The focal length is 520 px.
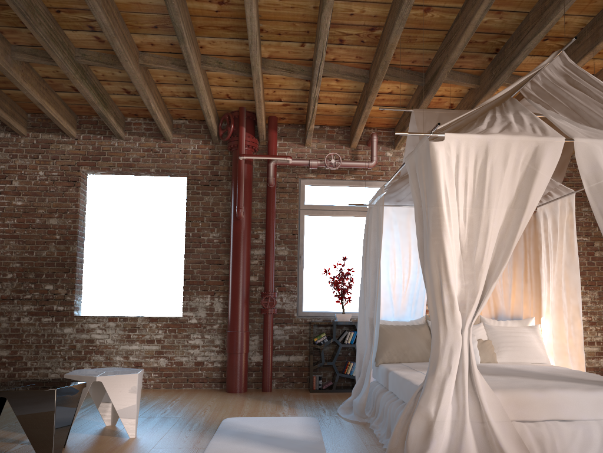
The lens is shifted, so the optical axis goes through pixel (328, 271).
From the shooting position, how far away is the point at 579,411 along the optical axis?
10.9 ft

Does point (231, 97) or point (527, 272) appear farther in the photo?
point (231, 97)

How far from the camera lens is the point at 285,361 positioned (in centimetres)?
651

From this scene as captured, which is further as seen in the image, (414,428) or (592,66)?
(592,66)

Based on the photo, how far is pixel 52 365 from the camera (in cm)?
625

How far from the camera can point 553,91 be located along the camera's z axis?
3746 mm

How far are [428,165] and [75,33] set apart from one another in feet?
11.8

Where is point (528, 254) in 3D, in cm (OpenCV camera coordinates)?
(216, -18, 557)

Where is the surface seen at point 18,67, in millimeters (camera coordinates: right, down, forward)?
(-3003, -1975, 5037)

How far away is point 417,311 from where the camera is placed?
213 inches

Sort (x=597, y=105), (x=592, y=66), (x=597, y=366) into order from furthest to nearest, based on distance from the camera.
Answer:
(x=597, y=366) → (x=592, y=66) → (x=597, y=105)

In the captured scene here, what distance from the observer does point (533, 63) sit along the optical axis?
519 cm

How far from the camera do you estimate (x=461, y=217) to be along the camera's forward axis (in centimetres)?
323

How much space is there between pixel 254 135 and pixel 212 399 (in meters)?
3.19

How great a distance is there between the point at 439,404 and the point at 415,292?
243cm

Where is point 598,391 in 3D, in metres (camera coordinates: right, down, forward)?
(1.76, 0.78, 3.37)

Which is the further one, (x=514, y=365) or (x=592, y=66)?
(x=592, y=66)

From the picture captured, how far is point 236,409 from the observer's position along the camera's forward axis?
5.17m

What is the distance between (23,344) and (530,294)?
590 cm

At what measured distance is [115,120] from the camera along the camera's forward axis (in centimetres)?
617

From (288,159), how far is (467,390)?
3.88 m

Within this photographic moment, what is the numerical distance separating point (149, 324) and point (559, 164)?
4869 millimetres

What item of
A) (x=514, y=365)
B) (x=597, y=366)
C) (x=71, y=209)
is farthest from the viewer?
(x=597, y=366)
